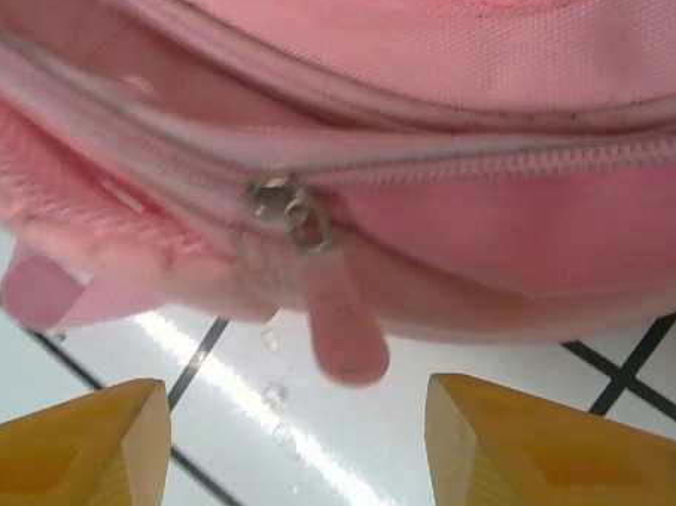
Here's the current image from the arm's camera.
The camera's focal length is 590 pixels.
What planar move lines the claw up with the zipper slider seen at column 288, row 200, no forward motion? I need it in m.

0.001 meters to the left / 0.027 meters up

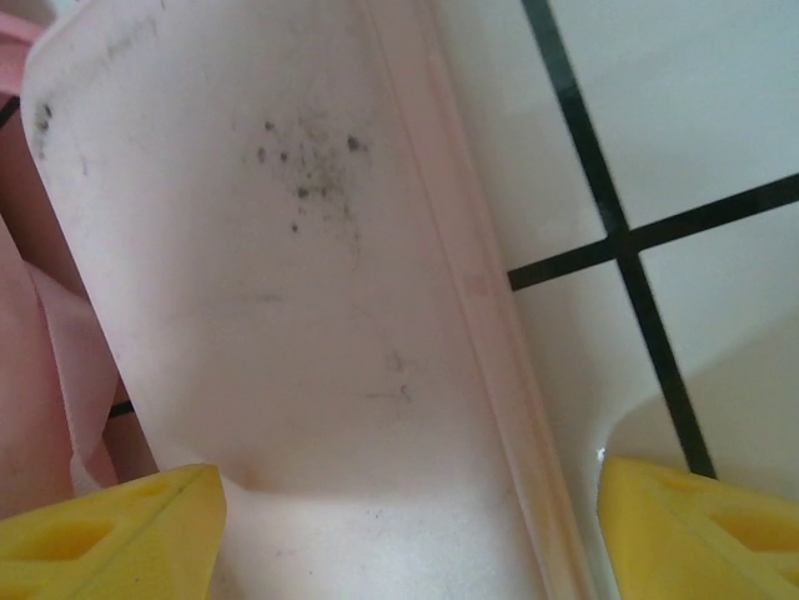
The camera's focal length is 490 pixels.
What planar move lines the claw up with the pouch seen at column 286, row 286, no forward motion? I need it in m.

0.022 meters to the left / 0.035 meters up

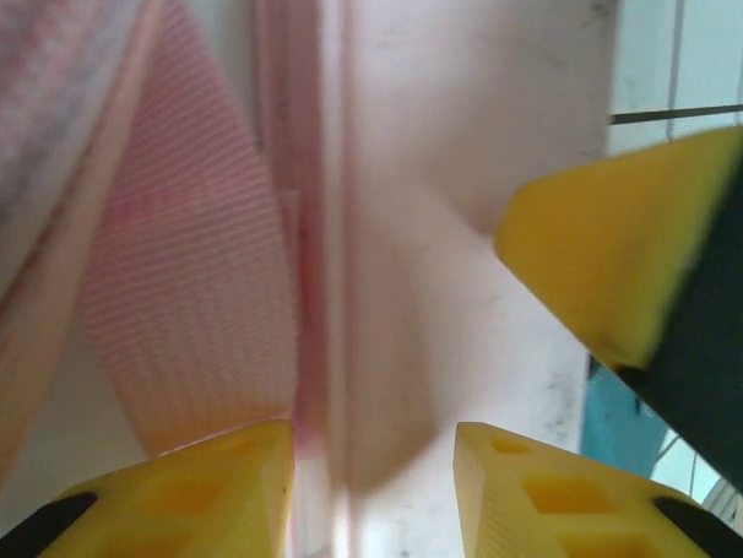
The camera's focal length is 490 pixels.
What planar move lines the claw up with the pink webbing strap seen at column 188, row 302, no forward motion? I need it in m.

0.030 meters to the left / 0.033 meters up

